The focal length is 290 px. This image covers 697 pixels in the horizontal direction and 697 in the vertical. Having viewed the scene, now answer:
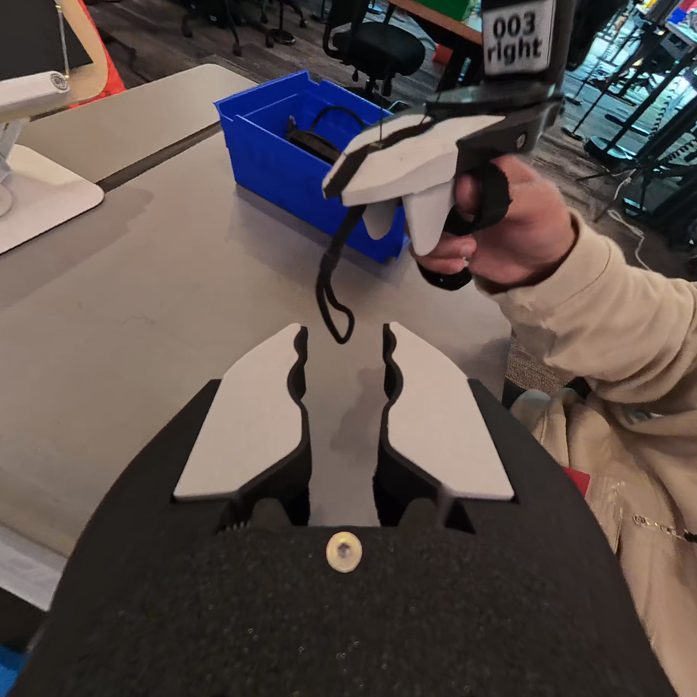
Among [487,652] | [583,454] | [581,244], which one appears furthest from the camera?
[583,454]

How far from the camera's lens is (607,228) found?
2132 millimetres

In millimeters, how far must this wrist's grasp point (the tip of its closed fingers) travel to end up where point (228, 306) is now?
246

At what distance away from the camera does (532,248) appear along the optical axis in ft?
0.675

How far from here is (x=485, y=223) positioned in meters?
0.165

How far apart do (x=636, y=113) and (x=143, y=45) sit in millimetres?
4057

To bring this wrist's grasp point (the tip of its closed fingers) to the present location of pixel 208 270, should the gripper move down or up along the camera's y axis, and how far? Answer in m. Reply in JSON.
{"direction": "up", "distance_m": 0.087}

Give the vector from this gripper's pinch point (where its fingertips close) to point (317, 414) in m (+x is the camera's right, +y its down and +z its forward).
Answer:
(-0.030, 0.078, 0.158)

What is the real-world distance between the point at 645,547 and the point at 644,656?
1.209ft

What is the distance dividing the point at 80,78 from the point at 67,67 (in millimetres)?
23

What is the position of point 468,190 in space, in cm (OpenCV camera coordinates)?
(6.4, -8.4, 15.6)

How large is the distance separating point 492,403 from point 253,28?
3.851 meters

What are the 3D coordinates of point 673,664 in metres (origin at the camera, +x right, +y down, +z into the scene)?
(0.249, 0.242, 0.225)

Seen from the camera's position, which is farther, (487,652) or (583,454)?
(583,454)

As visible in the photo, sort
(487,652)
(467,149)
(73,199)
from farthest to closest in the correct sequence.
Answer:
(73,199)
(467,149)
(487,652)

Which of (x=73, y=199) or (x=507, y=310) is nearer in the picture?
(x=507, y=310)

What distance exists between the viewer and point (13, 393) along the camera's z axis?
252 mm

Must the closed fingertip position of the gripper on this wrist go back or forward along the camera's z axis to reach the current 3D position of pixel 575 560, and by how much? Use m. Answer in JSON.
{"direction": "back", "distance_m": 0.092}

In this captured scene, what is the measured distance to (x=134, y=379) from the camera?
27.9cm

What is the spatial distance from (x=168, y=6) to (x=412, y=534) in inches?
155.00

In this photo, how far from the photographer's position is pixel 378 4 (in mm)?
3938

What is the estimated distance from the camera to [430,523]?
56 mm

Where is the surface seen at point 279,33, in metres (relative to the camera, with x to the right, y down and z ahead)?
(-0.589, -2.691, 2.502)

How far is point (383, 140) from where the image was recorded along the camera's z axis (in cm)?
15.0

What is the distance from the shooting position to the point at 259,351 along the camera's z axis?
105mm

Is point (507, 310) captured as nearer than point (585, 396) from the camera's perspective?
Yes

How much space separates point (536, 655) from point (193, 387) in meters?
0.305
